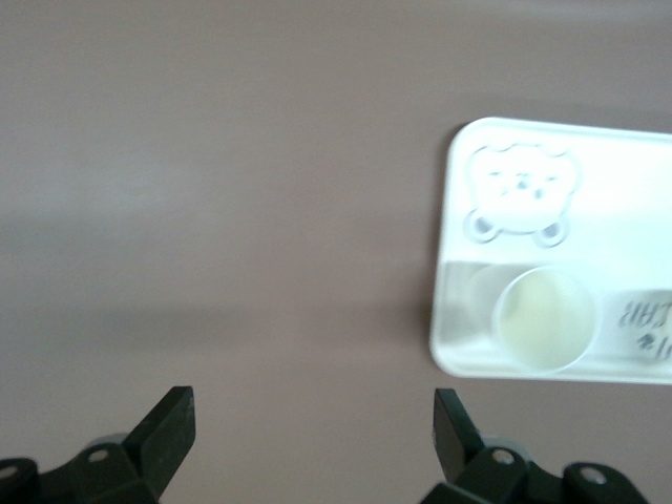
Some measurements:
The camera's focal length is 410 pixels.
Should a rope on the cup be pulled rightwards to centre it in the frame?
no
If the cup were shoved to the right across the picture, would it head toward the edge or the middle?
the edge
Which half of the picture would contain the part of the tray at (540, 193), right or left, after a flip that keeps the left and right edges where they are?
right
